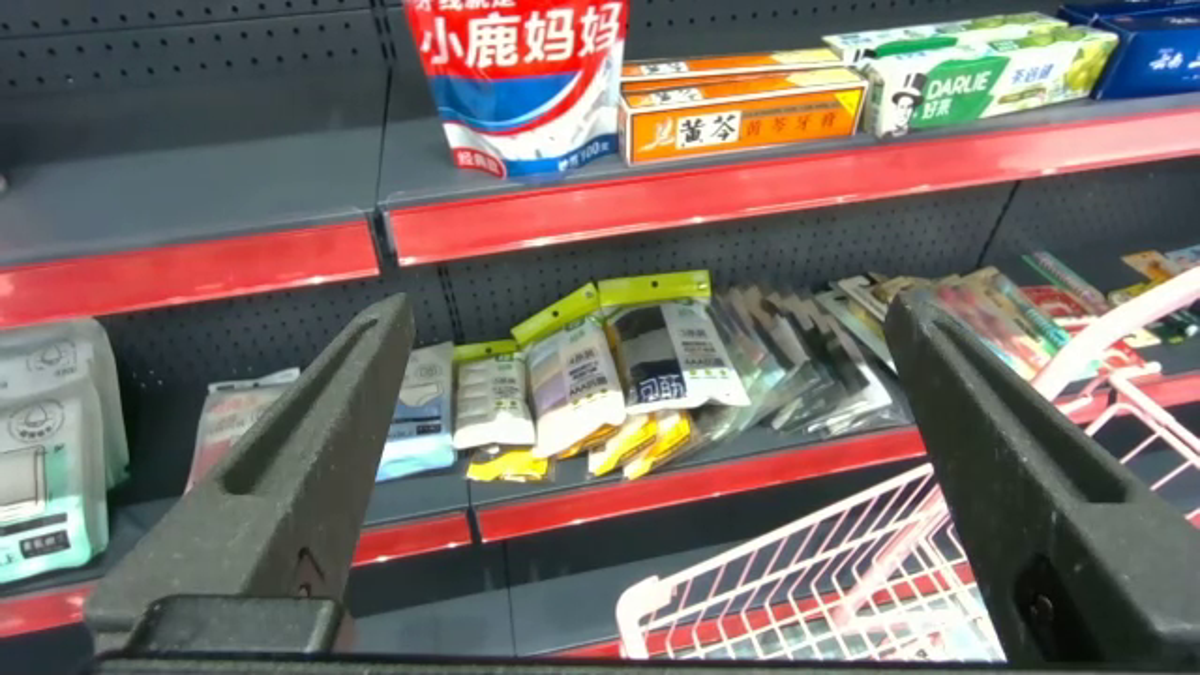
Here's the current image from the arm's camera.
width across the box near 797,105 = 4.6 centimeters
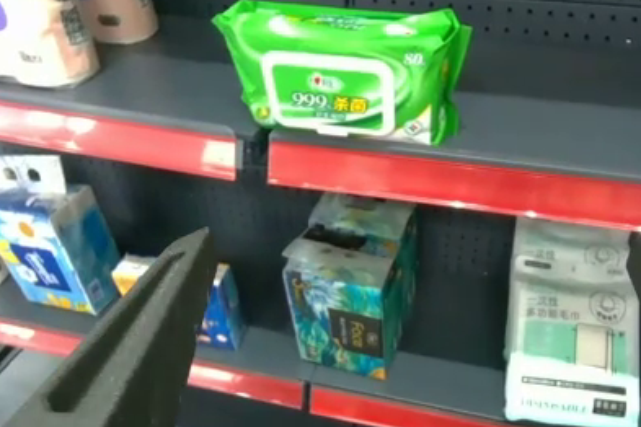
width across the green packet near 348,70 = 10.3 centimeters
